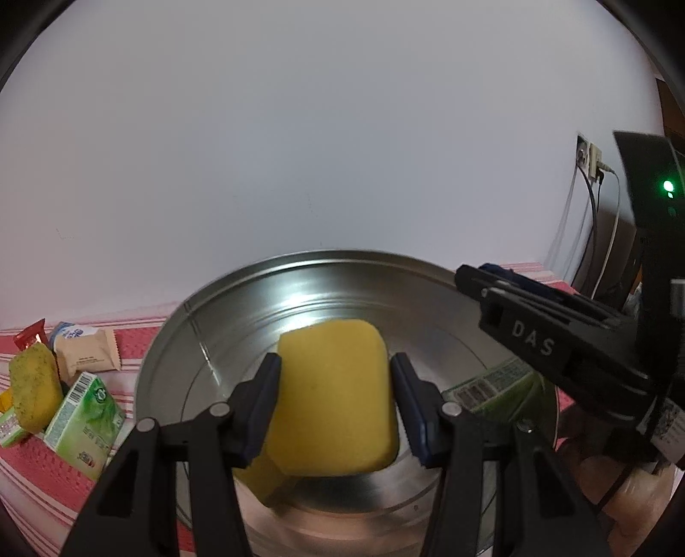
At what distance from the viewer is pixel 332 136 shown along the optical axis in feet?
0.93

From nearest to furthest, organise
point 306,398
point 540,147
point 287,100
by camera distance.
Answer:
point 306,398
point 287,100
point 540,147

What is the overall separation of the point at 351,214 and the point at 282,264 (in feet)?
0.47

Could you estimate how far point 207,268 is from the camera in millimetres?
327

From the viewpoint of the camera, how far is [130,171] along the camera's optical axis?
0.22 meters

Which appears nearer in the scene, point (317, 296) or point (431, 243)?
point (317, 296)

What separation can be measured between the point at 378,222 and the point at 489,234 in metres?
0.23

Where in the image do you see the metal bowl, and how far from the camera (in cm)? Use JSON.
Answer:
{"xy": [240, 300], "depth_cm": 23.2}

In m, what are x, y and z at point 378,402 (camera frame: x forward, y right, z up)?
(0.096, 0.016, -0.044)

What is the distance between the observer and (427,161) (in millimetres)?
329

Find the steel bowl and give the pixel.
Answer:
(171, 369)

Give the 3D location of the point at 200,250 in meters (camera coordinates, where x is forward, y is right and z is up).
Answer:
(0.309, -0.180, 0.052)

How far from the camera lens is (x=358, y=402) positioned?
0.311 ft

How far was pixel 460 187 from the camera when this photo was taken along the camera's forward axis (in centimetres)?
36.2

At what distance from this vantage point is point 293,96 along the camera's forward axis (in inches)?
9.55

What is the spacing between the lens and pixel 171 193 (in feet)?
0.83

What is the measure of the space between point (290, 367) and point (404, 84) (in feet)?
1.17

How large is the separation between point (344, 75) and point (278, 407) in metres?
0.34

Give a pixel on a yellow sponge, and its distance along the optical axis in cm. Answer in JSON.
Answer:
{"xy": [334, 399], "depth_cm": 9.7}
